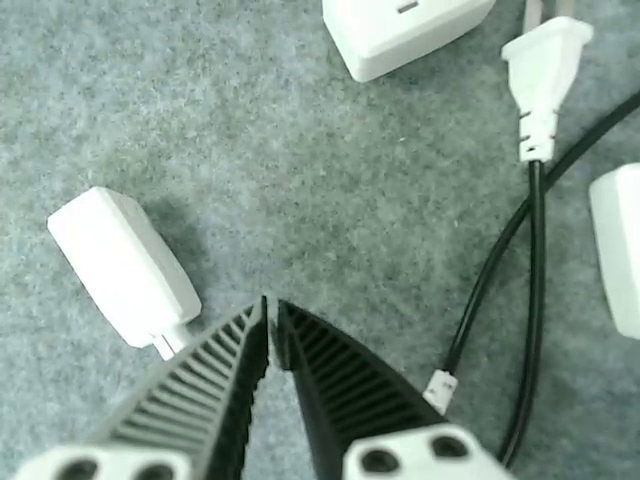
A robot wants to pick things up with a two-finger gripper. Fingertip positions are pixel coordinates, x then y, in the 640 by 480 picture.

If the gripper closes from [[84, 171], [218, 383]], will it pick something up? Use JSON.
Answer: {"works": true}

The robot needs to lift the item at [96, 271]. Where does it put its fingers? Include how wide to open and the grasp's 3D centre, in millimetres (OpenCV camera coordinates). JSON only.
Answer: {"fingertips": [[57, 274], [242, 269]], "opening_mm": 67, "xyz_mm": [-58, 11, 156]}

